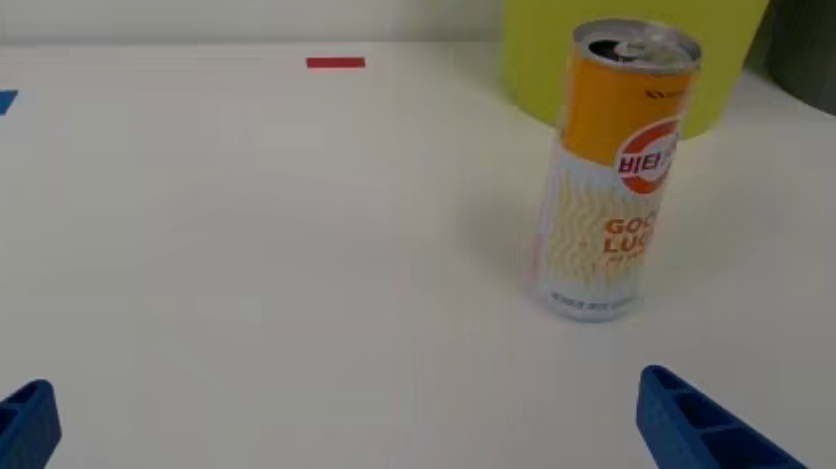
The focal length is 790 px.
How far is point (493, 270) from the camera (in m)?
0.41
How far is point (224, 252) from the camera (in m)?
0.41
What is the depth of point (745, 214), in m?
0.45
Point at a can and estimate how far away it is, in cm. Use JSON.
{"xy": [627, 100], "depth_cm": 30.7}
